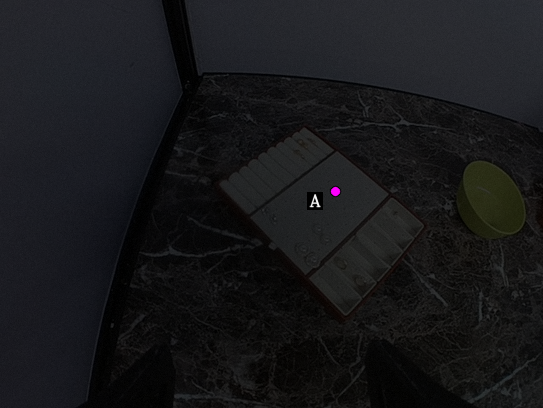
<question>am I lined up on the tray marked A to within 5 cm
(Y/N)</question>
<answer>N.</answer>
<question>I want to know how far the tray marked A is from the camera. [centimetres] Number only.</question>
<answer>33.5</answer>
